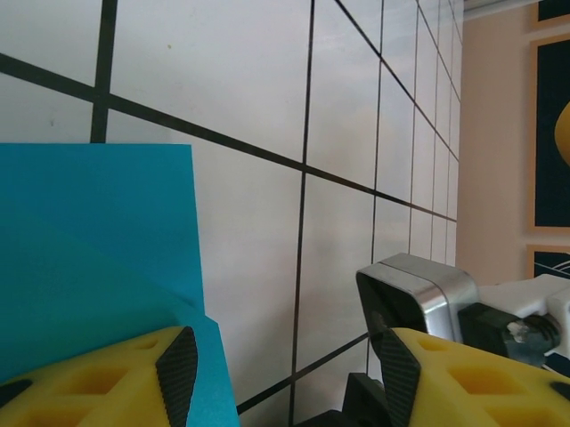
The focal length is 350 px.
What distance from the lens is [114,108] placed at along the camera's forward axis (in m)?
0.091

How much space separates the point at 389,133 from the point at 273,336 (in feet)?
0.637

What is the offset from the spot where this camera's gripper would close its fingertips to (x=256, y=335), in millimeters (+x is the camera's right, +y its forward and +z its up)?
(-12, 49, -15)

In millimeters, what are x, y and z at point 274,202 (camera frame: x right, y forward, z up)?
(-4, 151, 6)

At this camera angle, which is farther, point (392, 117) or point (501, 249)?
point (501, 249)

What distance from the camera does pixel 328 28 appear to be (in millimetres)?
188

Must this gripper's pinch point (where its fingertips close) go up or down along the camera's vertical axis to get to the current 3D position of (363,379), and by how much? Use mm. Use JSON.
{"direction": "down", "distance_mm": 44}

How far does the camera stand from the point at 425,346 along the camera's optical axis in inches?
3.11

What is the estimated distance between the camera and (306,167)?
172 millimetres

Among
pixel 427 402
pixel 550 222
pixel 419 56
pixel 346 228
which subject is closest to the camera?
pixel 427 402

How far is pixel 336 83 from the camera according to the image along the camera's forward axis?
0.649 ft

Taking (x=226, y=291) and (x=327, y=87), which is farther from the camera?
(x=327, y=87)

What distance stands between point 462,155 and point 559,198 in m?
0.162

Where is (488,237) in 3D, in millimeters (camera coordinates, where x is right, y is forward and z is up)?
(354, 603, -39)

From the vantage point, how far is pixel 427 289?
4.45 inches

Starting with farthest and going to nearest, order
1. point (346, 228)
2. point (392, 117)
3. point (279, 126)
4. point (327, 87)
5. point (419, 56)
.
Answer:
point (419, 56)
point (392, 117)
point (346, 228)
point (327, 87)
point (279, 126)

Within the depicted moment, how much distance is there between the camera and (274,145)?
0.150 metres

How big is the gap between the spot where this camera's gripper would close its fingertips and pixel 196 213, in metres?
0.046

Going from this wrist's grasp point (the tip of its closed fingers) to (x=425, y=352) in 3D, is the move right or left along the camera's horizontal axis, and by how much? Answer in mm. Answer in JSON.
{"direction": "right", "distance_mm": 29}

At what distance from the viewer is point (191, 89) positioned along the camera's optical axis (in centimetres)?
11.2

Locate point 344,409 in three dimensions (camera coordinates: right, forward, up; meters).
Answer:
(0.030, 0.170, -0.094)

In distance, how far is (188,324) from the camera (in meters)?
0.099

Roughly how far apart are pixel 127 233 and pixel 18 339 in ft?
0.102

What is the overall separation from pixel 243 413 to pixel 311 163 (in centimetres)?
11.4

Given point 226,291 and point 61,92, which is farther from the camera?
point 226,291

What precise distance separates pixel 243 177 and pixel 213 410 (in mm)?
79

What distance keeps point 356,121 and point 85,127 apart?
172 millimetres
